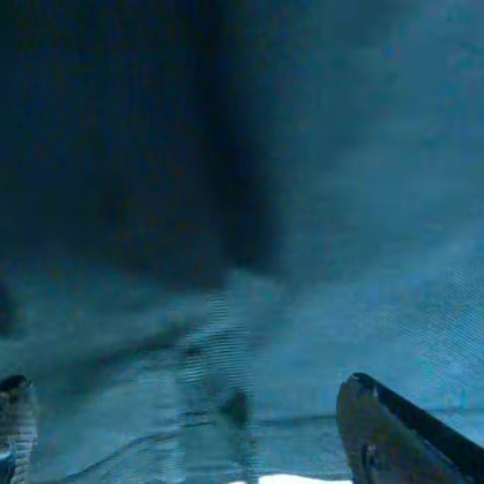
Q1. How far are the tips of the gripper jaws from the garment @ 417,121?
A1. 9 centimetres

